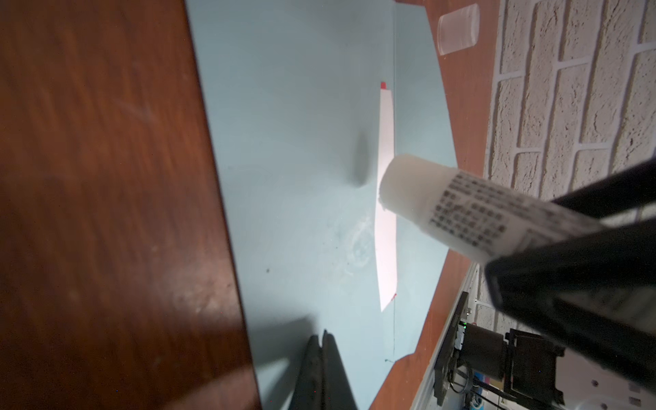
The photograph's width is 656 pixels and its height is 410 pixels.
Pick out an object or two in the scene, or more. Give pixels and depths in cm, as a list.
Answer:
- white glue stick (443, 206): 7.9 cm
- translucent cap (458, 30): 18.2 cm

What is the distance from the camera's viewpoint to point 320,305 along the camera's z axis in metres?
0.100

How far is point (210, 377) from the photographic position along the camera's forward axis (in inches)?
2.63

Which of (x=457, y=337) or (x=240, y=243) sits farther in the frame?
(x=457, y=337)

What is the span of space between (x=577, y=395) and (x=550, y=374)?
0.075 ft

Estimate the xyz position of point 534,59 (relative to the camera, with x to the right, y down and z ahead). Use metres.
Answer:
(0.436, -0.296, 0.473)

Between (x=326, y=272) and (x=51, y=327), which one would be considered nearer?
(x=51, y=327)

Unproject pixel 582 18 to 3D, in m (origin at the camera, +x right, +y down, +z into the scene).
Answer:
(0.476, -0.334, 0.424)

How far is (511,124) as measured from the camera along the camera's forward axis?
0.519 m

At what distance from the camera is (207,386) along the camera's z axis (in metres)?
0.066

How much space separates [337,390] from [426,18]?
213 mm

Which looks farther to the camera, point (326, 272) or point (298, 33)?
point (326, 272)

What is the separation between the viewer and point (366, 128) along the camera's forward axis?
0.109 metres

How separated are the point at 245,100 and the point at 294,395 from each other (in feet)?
0.257

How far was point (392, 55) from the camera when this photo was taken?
12.3 centimetres

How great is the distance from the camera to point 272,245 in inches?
3.03

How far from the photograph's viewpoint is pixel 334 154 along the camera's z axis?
9.2 centimetres

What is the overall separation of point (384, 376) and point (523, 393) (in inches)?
10.04
